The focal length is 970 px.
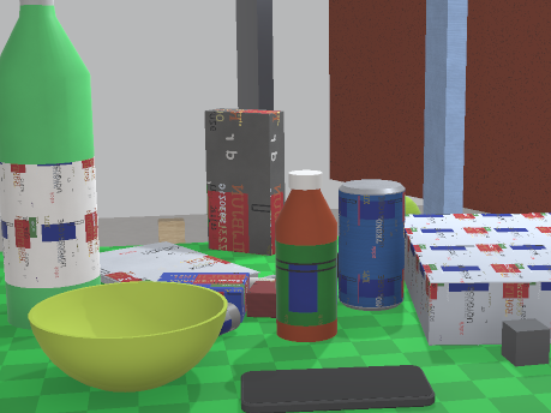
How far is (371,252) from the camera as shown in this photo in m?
0.936

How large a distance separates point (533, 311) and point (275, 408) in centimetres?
26.7

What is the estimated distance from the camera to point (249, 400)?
71.4 centimetres

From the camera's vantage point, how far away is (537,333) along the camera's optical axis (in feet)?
2.587

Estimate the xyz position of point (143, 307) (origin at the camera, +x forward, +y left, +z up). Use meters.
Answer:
(0.851, 0.114, -0.088)

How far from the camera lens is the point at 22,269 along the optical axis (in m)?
0.908

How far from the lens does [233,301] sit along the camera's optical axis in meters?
0.918

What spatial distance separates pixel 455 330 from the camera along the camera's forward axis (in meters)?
0.843

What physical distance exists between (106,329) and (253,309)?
158mm

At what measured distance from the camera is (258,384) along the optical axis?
744 mm

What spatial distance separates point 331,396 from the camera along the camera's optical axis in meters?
0.717

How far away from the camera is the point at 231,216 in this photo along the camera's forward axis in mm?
1197

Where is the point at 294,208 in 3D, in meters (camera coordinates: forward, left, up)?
(0.852, -0.017, -0.002)

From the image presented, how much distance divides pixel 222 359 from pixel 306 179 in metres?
0.171

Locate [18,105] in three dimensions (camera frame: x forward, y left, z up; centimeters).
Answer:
(87.7, 22.7, 9.0)
